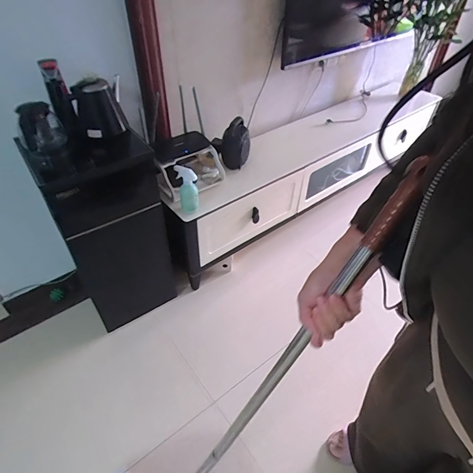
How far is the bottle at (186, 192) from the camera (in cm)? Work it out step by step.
Edge pixels: (180, 165), (191, 213)
Actual span ≈ 17.5 cm
Span in pixels = sqrt((191 - 180)^2 + (213 - 165)^2) = 49 px
Focal length ≈ 340 px
Depth = focal length * actual span / span in pixels = 340 * 17.5 / 49 = 121.4 cm
